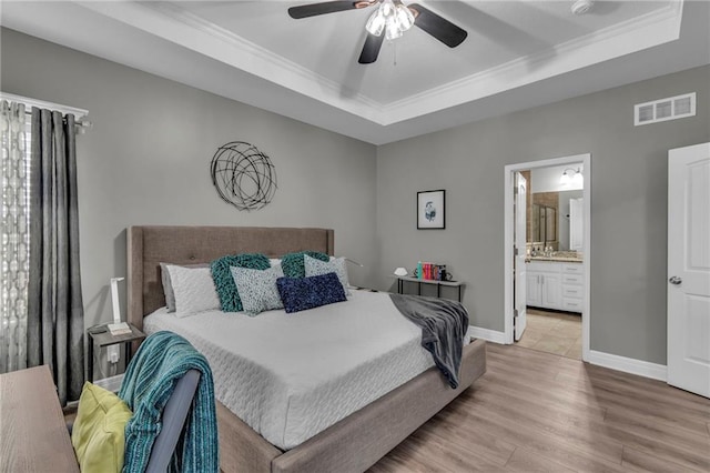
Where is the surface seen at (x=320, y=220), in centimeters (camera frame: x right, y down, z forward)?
(-46, -21, 451)

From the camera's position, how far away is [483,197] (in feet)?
13.9

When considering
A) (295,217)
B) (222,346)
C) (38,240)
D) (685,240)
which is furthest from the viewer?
(295,217)

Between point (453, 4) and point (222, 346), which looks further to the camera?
point (453, 4)

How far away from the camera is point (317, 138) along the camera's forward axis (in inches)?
176

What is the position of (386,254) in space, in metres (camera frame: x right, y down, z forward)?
(0.48, 0.28, 5.24)

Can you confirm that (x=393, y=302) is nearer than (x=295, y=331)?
No

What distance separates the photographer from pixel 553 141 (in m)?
3.70

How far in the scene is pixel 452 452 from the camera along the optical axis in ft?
6.82

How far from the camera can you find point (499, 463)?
1.97 m

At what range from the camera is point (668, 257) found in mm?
2965

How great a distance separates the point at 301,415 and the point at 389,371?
0.67m

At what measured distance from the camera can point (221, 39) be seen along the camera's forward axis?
281cm

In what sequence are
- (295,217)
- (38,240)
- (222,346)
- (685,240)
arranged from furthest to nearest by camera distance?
(295,217) → (685,240) → (38,240) → (222,346)

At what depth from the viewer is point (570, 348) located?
3930 millimetres

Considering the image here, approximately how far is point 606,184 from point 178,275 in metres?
3.99

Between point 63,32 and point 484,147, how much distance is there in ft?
13.3

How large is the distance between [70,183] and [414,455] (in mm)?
2975

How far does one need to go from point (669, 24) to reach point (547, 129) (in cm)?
128

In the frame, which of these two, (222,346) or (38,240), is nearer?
(222,346)

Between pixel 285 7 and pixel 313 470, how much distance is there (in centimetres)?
291

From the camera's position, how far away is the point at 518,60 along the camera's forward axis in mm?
3242

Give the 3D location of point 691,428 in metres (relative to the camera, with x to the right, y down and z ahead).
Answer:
(2.26, 1.28, 2.32)
